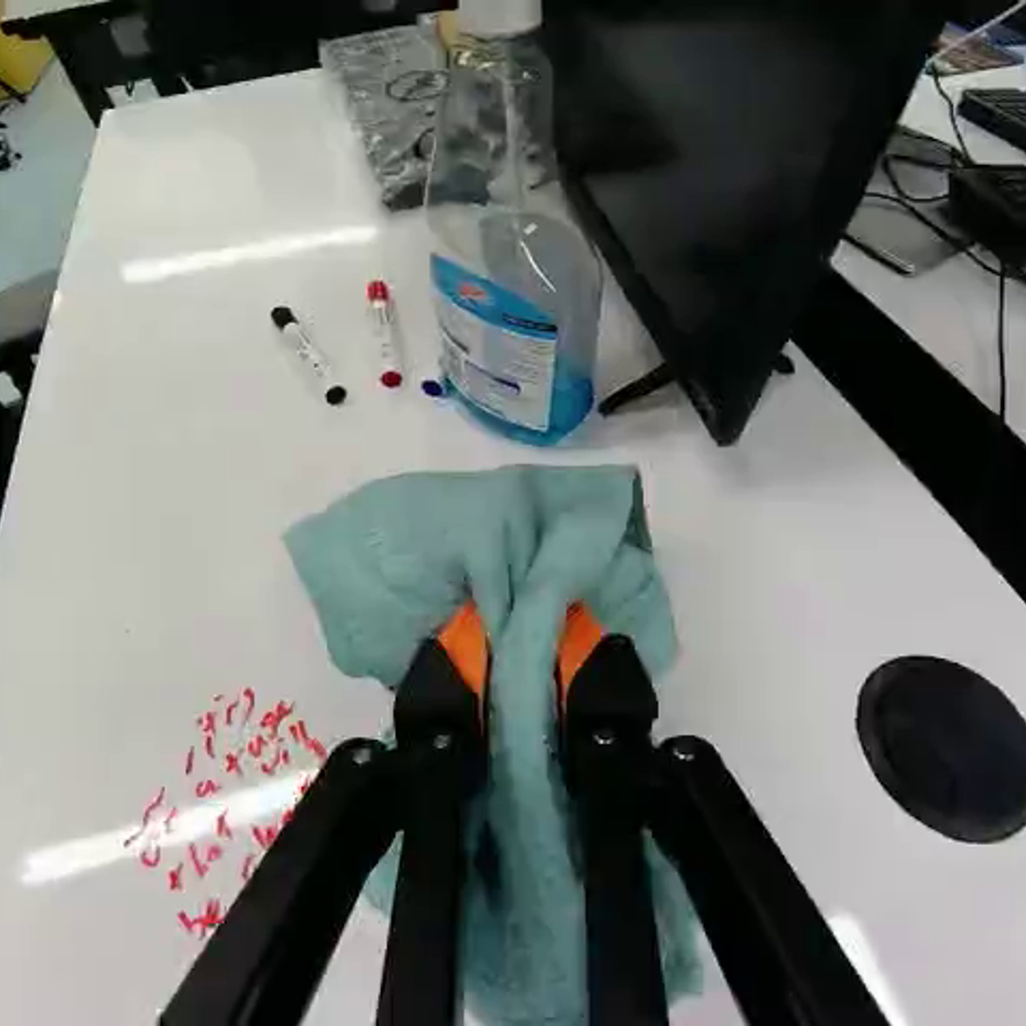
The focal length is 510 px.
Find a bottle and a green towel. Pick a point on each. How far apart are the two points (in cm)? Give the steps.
Bottle: at (514, 266), depth ≈ 26.2 cm
Green towel: at (529, 539), depth ≈ 16.1 cm
Difference in the image plane ≈ 14.0 cm
Depth difference = 26.2 - 16.1 = 10.1 cm
Straight-line distance = sqrt(difference in the image plane^2 + depth difference^2) = sqrt(14.0^2 + 10.1^2) = 17.3 cm
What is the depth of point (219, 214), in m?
0.533
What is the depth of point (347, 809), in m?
0.110
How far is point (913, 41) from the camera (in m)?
0.150
